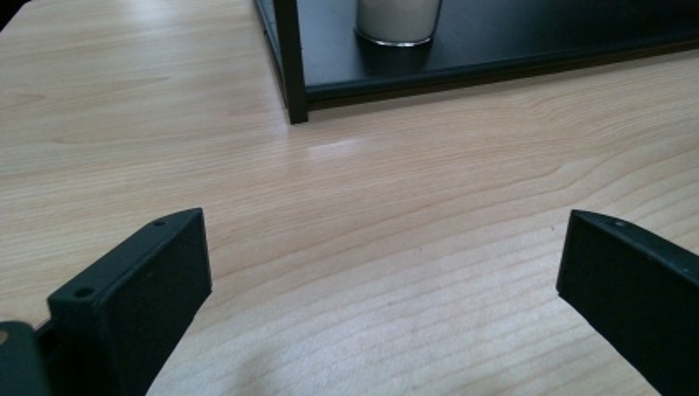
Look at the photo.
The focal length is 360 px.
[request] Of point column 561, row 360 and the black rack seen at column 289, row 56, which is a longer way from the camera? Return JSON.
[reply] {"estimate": "black rack seen at column 289, row 56"}
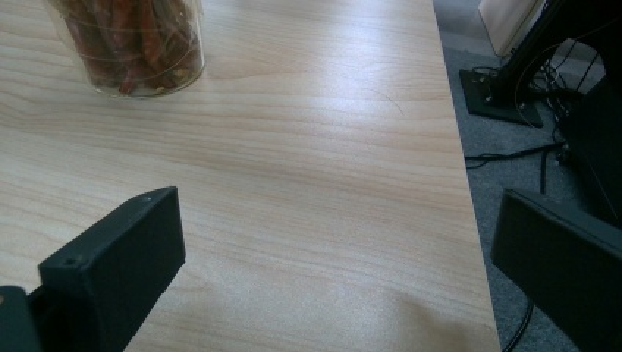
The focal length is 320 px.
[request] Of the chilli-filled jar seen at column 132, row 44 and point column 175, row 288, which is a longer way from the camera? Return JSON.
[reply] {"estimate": "chilli-filled jar seen at column 132, row 44"}
